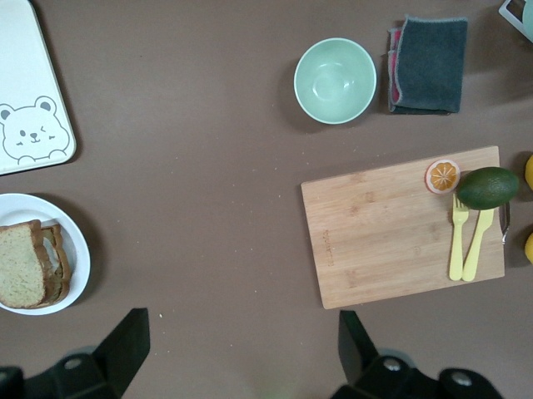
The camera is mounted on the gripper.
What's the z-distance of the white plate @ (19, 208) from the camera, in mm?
549
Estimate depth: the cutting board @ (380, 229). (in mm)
556
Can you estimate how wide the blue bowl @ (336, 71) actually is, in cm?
12
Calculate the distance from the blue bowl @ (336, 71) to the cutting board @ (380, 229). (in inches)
11
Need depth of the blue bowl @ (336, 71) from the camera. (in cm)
50
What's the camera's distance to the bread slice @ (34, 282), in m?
0.52
